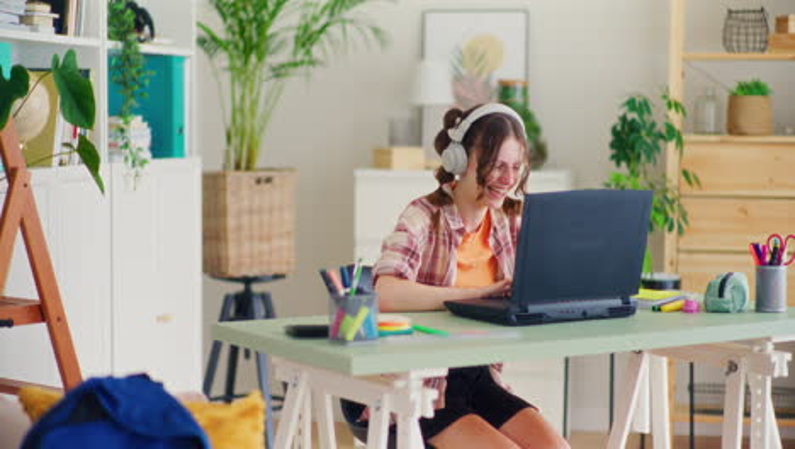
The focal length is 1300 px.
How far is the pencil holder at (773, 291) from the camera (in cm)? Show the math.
Opposite edges: (771, 265), (771, 312)
Actual size ≈ 11.7 cm
Apparent size = 312 - 265 = 47 px
Depth = focal length · actual size / apparent size = 1300 · 11.7 / 47 = 323.6 cm
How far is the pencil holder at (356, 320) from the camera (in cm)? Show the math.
Opposite edges: (330, 317), (377, 317)
Actual size ≈ 9.2 cm
Apparent size = 377 - 330 = 47 px
Depth = focal length · actual size / apparent size = 1300 · 9.2 / 47 = 254.5 cm
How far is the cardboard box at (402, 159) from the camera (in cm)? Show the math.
Opposite edges: (372, 157), (425, 157)
Actual size ≈ 21.4 cm
Apparent size = 425 - 372 = 53 px
Depth = focal length · actual size / apparent size = 1300 · 21.4 / 53 = 524.9 cm
